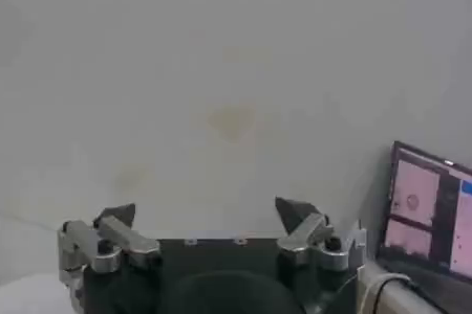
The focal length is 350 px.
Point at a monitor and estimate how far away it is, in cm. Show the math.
Pixel: (451, 228)
Endpoints: (438, 272), (468, 168)
Apparent size = √((468 − 438)² + (272 − 168)²) = 108 px
Real size ≈ 23.8 cm
Depth = focal length × real size / apparent size = 350 × 23.8 / 108 = 77.1 cm
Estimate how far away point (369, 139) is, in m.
0.737
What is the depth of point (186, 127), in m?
0.684
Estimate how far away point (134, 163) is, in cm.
67.9
